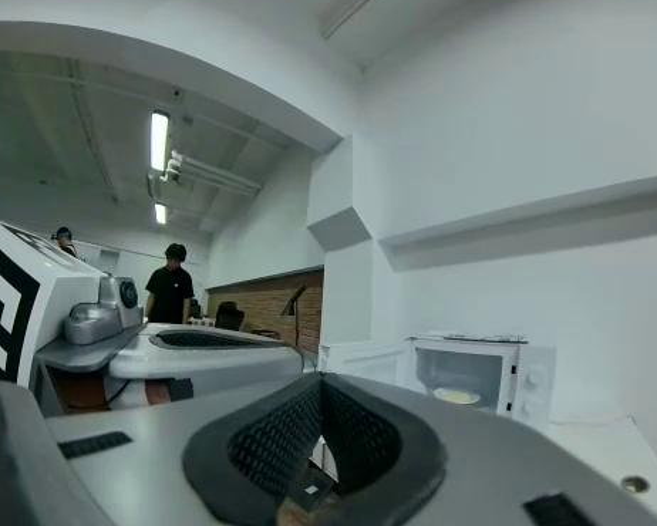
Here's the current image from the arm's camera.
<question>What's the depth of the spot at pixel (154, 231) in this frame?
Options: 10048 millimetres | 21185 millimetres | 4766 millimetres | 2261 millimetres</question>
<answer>4766 millimetres</answer>
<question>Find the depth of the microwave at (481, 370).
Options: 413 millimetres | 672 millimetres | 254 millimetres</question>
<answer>672 millimetres</answer>
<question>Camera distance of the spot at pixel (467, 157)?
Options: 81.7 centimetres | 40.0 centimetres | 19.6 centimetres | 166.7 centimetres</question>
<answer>81.7 centimetres</answer>
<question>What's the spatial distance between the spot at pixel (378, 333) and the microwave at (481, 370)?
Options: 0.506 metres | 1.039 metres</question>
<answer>0.506 metres</answer>
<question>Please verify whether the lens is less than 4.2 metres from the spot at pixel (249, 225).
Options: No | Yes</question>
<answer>Yes</answer>
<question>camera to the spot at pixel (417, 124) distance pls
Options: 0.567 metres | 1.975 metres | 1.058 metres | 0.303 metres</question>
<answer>1.058 metres</answer>
